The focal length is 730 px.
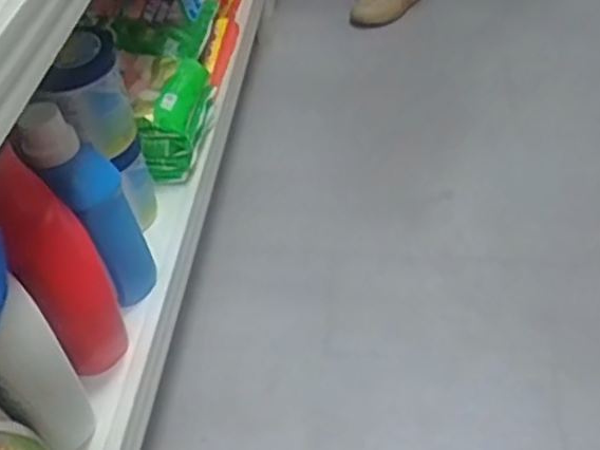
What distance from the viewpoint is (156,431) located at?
37.33 inches

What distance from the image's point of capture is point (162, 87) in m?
1.061

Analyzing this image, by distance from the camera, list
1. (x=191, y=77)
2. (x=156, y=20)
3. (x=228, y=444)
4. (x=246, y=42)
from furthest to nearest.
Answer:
(x=246, y=42)
(x=156, y=20)
(x=191, y=77)
(x=228, y=444)

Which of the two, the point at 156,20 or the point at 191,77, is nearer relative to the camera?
the point at 191,77

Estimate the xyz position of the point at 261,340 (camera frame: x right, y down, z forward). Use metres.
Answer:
(-0.055, 0.166, 1.055)

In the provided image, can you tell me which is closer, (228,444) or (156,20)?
(228,444)

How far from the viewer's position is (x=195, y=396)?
0.982 m

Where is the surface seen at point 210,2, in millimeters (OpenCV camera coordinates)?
(-157, -392, 1297)

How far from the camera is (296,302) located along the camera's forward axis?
1101mm

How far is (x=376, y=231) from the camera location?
3.834 ft

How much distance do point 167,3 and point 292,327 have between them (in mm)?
609

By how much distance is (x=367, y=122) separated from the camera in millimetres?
1591

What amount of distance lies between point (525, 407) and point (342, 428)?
0.250m

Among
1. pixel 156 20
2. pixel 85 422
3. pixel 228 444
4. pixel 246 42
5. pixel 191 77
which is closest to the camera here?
pixel 85 422

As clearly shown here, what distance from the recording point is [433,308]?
3.582ft

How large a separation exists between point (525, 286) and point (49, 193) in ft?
2.459

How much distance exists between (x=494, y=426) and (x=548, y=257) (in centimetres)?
35.9

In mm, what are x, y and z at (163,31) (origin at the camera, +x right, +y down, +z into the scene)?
(-218, -309, 1176)

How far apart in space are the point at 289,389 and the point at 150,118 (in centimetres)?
41.7

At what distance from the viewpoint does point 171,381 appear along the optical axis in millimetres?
977

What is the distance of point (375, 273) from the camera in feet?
3.675

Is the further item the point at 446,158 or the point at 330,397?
the point at 446,158

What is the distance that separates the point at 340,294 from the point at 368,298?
0.042 meters
